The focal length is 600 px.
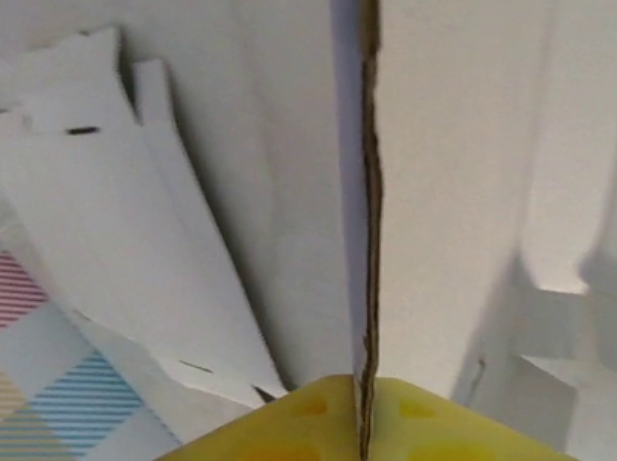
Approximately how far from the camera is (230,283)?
381mm

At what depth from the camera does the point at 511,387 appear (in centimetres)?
28.9

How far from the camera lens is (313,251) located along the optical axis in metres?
0.336

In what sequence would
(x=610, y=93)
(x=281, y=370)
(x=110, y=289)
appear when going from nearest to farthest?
(x=610, y=93) < (x=281, y=370) < (x=110, y=289)

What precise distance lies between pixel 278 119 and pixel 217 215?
10.4cm

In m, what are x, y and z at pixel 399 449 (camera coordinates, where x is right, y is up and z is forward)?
(0.011, -0.026, 0.071)

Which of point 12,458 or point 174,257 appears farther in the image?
point 12,458

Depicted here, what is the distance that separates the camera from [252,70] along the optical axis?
29.1 centimetres

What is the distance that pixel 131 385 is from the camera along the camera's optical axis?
676 mm

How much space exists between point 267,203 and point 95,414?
48.5 cm

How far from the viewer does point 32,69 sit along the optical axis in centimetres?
42.3

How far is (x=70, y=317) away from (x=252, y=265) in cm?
38.4

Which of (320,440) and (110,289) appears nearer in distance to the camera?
(320,440)

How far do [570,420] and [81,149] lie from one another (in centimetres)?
33.7

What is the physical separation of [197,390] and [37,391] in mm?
251

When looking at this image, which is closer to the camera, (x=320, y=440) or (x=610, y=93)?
(x=320, y=440)

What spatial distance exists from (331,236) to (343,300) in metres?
0.044

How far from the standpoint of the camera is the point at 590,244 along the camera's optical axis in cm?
22.0

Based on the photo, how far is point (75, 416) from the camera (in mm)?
704

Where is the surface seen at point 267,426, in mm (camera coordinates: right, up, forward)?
(-5, -24, 77)

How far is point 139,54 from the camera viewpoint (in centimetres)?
34.3

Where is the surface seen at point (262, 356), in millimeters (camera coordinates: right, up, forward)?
(-29, -82, 402)

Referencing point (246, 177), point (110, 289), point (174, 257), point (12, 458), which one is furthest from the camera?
point (12, 458)
